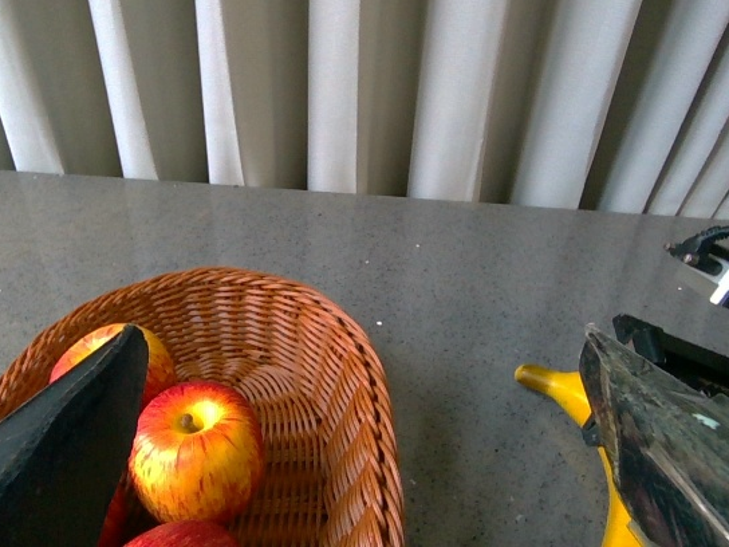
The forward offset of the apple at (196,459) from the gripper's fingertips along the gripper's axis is 92 mm.
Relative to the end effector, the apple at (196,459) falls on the left.
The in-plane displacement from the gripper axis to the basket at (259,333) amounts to 47 mm to the left and 201 mm down.
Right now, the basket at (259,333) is 315 mm from the gripper tips.
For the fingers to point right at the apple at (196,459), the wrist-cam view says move down.
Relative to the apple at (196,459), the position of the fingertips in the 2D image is higher.
